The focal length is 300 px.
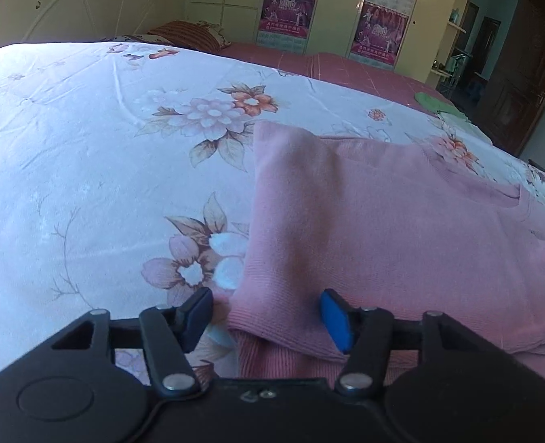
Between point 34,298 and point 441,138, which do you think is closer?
point 34,298

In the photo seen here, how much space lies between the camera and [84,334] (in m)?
0.079

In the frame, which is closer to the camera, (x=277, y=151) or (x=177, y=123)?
(x=277, y=151)

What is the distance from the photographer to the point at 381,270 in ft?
0.588

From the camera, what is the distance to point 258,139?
0.793ft

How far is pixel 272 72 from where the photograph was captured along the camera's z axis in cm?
39.0

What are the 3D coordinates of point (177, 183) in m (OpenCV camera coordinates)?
(-0.069, -0.028, 0.209)

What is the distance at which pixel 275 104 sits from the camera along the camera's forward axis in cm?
32.5

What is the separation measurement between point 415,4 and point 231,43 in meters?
1.496

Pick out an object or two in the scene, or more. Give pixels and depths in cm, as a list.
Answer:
- small pink sweater [417,225]: 21.3 cm
- white floral bedsheet [74,152]: 20.9 cm

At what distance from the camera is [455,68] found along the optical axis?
3.470 meters

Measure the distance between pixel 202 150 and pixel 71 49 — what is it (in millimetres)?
372

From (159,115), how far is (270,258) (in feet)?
0.643

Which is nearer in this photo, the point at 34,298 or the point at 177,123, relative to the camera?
the point at 34,298

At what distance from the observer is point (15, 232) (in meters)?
0.146

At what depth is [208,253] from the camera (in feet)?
0.570

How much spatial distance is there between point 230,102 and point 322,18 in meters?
2.179

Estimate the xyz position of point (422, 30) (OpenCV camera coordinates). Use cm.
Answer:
(122.1, -154.8, 184.8)
